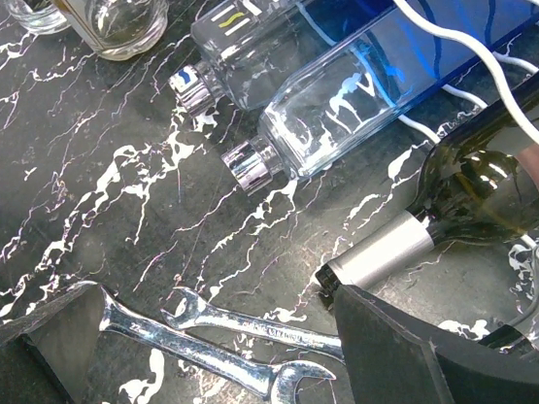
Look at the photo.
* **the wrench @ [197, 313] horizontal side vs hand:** left
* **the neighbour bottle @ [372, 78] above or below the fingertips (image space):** above
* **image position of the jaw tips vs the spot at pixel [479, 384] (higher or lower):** higher
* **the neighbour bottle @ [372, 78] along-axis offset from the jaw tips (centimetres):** 15.9
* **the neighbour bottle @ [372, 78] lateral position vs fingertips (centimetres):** 9.6 to the right
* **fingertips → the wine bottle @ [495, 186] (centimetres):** 18.0
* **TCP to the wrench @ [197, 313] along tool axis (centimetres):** 8.2
